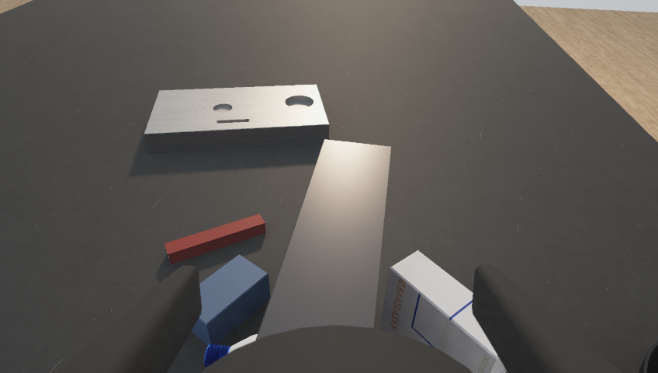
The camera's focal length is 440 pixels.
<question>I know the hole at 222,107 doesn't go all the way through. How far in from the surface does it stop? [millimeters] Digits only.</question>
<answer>4</answer>
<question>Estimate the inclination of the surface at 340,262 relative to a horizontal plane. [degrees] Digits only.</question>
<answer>0</answer>
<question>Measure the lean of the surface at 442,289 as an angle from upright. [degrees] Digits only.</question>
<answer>90</answer>
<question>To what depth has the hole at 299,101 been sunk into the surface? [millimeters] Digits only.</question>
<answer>7</answer>
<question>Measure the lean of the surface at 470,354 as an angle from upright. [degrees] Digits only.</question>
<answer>0</answer>
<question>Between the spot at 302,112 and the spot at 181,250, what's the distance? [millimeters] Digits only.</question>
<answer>226</answer>
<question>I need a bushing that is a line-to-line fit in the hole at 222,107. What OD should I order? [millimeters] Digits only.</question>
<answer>22</answer>
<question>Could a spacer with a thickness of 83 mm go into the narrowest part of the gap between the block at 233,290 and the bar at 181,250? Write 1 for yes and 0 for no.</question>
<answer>0</answer>
